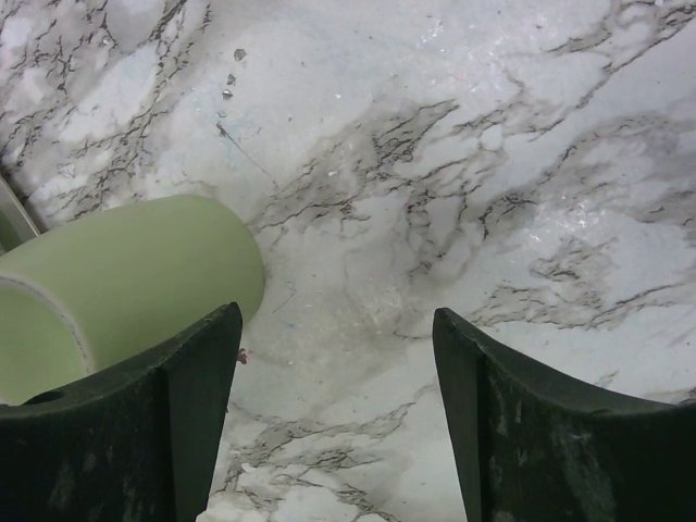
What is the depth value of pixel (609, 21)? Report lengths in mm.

Roughly 161 mm.

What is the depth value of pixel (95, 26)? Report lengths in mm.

Roughly 208 mm.

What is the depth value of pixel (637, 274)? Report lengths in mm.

Roughly 182 mm.

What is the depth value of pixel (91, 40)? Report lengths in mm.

Roughly 210 mm.

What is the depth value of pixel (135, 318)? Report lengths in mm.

Roughly 145 mm.

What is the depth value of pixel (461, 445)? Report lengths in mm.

Roughly 113 mm.

